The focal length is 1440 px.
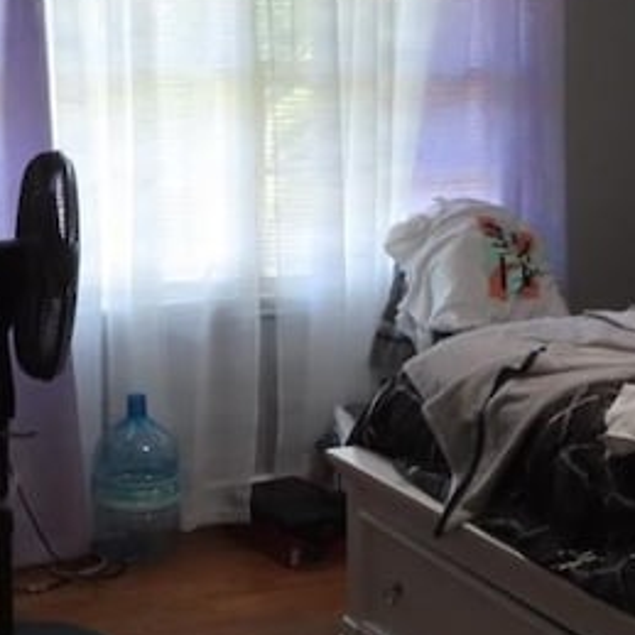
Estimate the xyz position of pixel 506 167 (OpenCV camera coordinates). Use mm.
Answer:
(570, -452, 4319)

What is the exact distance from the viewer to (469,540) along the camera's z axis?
2564 millimetres

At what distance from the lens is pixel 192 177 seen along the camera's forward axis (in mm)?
3889

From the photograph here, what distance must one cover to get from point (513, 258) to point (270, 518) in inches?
38.3

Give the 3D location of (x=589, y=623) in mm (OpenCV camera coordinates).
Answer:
(430, 483, 2276)

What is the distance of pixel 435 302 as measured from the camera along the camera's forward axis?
3.87 m

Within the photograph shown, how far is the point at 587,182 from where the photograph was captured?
4551 millimetres

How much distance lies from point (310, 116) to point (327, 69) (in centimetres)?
14

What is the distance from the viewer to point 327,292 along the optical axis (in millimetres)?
4093

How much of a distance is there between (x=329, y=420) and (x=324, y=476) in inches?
6.4

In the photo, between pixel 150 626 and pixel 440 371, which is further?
pixel 150 626

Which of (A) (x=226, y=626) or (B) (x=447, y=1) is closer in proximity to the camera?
(A) (x=226, y=626)

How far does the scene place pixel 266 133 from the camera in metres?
3.93

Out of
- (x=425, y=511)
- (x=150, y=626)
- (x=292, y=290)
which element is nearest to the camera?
(x=425, y=511)

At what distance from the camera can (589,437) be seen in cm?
234

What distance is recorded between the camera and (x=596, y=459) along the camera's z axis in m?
2.30

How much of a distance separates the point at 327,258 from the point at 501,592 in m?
1.71

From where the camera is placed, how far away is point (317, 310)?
4091 mm

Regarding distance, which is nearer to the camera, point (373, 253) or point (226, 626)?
point (226, 626)

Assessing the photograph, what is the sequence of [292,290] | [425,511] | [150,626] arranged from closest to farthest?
[425,511] < [150,626] < [292,290]

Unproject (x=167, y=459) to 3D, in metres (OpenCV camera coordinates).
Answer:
(-0.41, 0.39, 3.94)

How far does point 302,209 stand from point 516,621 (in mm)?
1800

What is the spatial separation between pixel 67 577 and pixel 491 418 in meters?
1.57
